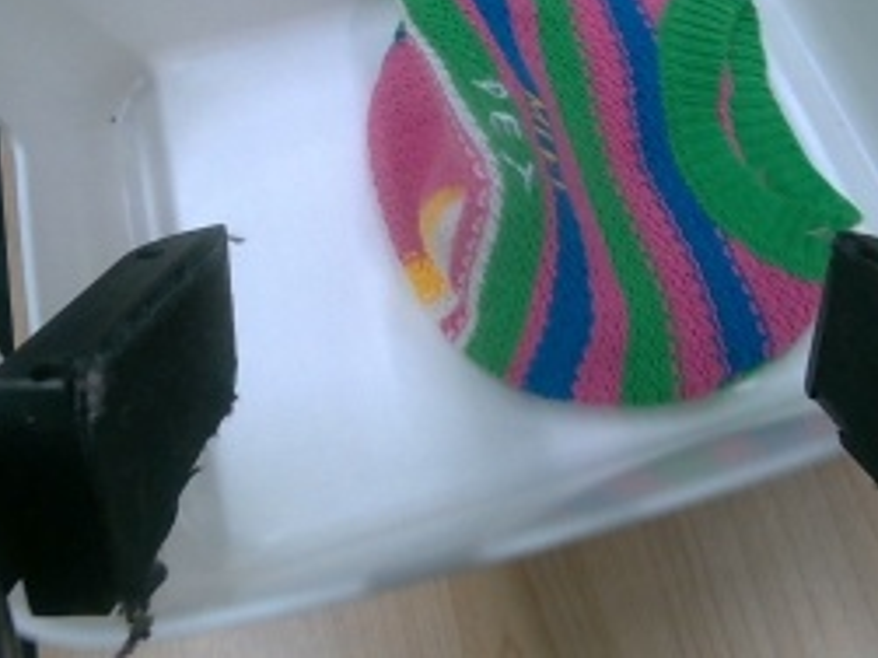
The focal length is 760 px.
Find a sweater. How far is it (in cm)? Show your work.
Location: (599, 159)
Opposite edges: (371, 167), (825, 179)
Apparent size = sqrt((825 - 371)^2 + (179 - 167)^2) = 454 px
Real size ≈ 15.2 cm
Depth = focal length * real size / apparent size = 760 * 15.2 / 454 = 25.4 cm
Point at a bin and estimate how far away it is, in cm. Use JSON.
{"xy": [36, 12], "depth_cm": 23.0}
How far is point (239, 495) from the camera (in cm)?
22.6
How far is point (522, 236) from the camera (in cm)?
20.1
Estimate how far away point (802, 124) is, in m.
0.27
